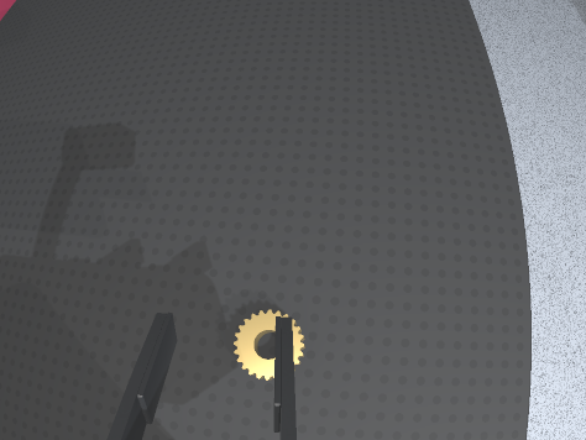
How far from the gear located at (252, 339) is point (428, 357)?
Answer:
86 millimetres
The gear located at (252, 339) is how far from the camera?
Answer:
171 millimetres
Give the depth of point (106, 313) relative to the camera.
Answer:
192 millimetres
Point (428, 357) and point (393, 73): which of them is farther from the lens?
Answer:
point (393, 73)
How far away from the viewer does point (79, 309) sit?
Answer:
194 millimetres
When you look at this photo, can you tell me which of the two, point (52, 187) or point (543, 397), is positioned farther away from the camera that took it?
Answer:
point (543, 397)
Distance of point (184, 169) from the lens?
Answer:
225 millimetres
